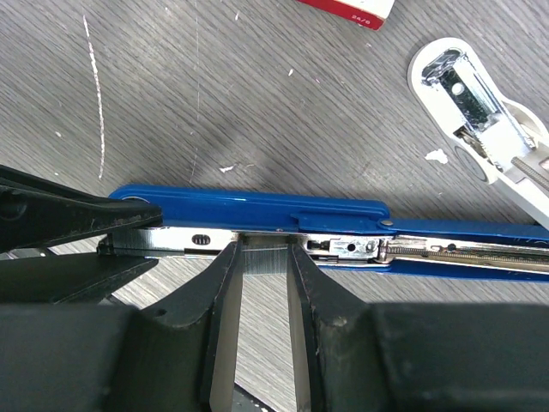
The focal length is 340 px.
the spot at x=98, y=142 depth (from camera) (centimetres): 18.0
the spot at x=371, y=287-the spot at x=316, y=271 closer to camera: spot at x=316, y=271
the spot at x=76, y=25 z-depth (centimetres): 16.0
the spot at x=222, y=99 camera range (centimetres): 16.6
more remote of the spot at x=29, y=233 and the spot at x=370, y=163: spot at x=370, y=163
